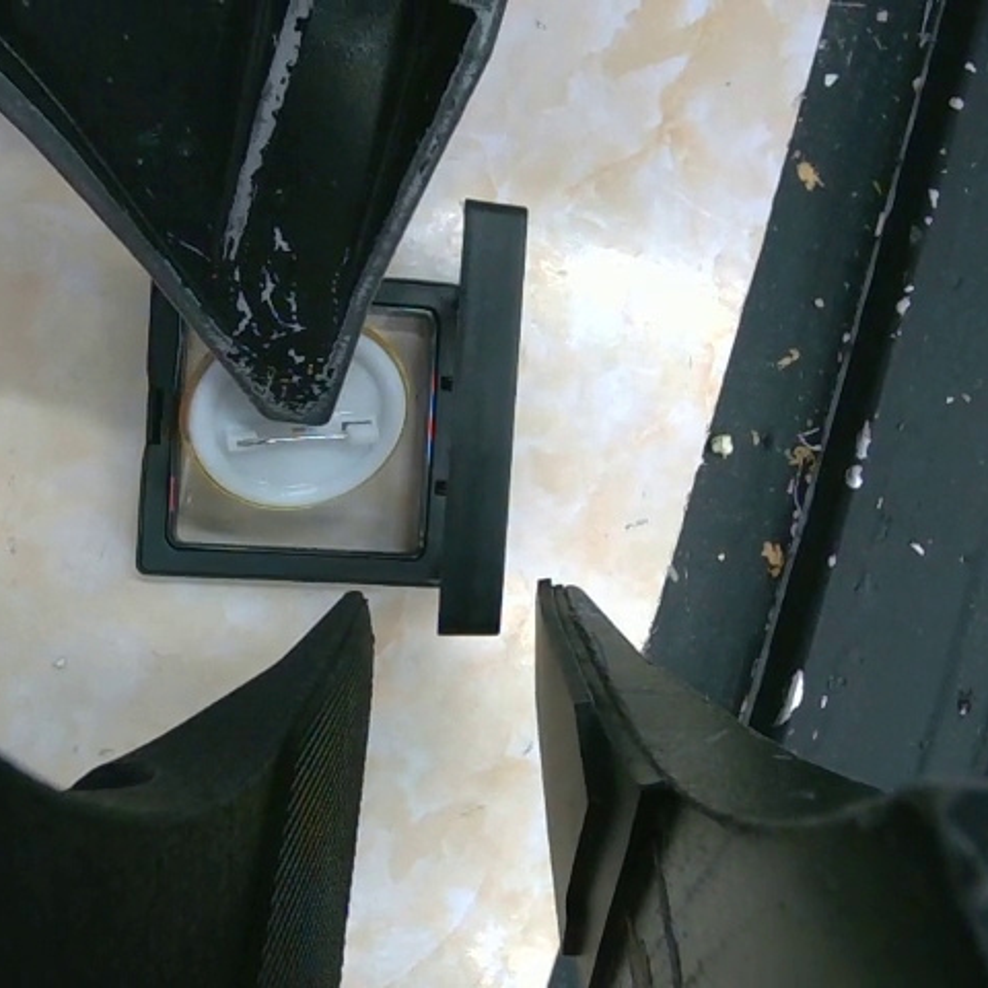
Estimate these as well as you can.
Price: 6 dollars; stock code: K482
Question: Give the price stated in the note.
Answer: 6 dollars

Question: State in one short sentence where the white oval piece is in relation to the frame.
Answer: The white oval piece is inside the frame.

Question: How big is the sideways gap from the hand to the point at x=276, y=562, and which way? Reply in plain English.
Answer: The lateral move that lines the hand up with the point at x=276, y=562 is 0.042 meters to the left.

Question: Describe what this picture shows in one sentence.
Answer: A close view from above shows dark gripper fingers near a black square display frame holding a white oval piece with a pin on its back, on a pale marbled surface beside a dark, speckled ledge.

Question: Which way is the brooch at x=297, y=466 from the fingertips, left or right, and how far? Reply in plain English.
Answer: The arm's lateral step to align the jaws with the brooch at x=297, y=466 is 0.036 meters to the left.

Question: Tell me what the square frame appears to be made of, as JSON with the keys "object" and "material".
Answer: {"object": "square frame", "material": "plastic"}

